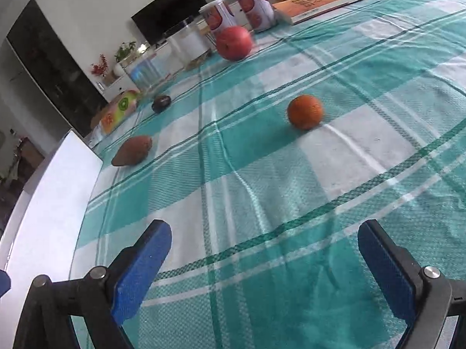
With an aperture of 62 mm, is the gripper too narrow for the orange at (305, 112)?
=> no
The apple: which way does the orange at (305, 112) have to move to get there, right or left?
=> left
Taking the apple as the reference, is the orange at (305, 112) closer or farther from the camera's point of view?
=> closer
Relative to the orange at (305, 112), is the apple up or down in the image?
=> up
